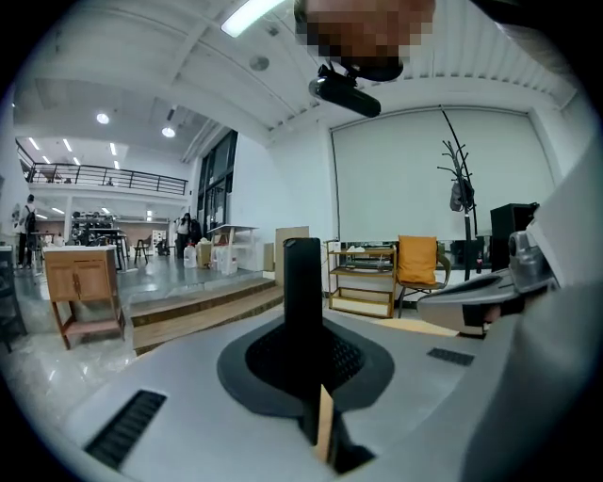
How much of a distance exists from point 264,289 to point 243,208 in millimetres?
1822

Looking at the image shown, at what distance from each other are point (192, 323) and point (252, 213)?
2.177 meters

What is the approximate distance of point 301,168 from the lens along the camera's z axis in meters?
2.071

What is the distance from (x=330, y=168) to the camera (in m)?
1.860

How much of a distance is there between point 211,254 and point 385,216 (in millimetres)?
3084

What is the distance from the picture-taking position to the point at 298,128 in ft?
6.805

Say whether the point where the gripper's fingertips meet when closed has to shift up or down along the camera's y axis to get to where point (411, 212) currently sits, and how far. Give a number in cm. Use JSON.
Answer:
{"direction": "up", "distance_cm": 41.7}

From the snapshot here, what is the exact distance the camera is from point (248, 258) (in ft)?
8.135

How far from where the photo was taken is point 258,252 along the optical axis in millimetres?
2484

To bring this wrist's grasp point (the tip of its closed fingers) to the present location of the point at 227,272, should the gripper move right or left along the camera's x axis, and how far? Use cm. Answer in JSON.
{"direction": "left", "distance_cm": 116.9}

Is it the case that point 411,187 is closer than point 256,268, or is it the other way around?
point 411,187

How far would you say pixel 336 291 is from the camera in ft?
5.503

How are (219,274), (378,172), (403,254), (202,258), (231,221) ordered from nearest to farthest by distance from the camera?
(403,254) → (378,172) → (219,274) → (202,258) → (231,221)

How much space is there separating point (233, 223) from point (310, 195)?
6.726ft

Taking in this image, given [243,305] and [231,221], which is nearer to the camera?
[243,305]

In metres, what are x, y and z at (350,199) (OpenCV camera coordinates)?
(0.694, -0.604, 1.897)

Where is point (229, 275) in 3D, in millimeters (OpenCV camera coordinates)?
(-1114, 525, 2065)

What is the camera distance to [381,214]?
65.92 inches

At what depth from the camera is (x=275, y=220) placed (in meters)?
2.372

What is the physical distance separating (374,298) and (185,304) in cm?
202.6

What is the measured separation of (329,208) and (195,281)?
2043 mm

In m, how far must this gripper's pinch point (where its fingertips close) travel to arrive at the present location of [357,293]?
1.743

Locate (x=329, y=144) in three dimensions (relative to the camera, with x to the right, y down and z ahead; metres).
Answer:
(0.439, -1.497, 1.911)

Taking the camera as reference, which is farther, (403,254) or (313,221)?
(313,221)

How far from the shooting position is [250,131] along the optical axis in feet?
6.648

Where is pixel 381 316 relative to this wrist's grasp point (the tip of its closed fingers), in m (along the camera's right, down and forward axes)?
(0.790, 0.692, 1.099)

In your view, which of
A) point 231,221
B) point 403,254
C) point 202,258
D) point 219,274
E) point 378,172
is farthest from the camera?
point 231,221
